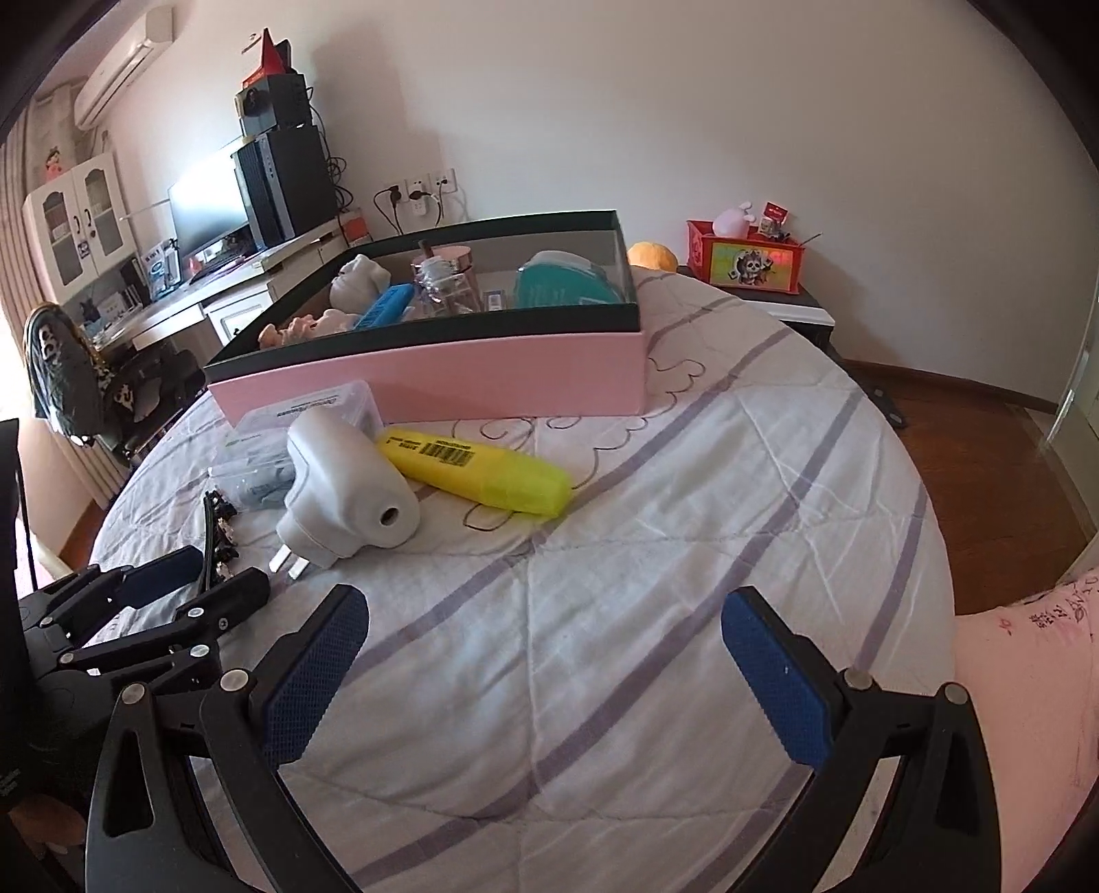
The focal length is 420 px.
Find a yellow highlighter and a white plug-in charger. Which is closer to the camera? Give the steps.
Yellow highlighter: pixel (490, 475), depth ≈ 16.5 cm
White plug-in charger: pixel (349, 500), depth ≈ 13.9 cm
Compare the depths: 13.9 < 16.5
Closer to the camera: white plug-in charger
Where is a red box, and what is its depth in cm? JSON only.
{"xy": [753, 262], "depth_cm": 97.0}
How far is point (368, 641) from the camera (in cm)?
13.2
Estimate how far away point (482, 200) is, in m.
1.129
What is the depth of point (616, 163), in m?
1.004
